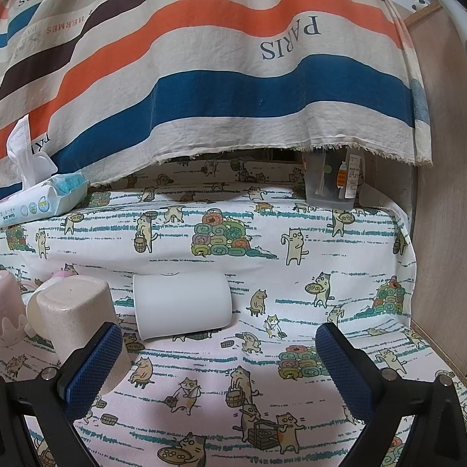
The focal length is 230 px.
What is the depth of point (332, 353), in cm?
9.0
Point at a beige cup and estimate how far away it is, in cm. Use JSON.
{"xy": [74, 307], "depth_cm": 15.8}
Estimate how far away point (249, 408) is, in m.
0.17
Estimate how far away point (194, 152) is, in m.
0.25
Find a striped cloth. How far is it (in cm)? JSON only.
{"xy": [123, 86], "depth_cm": 27.0}
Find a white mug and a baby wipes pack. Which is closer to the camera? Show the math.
White mug: pixel (182, 302), depth ≈ 25.4 cm
Baby wipes pack: pixel (45, 196), depth ≈ 29.2 cm
Compare the depths: 25.4 < 29.2
Answer: white mug
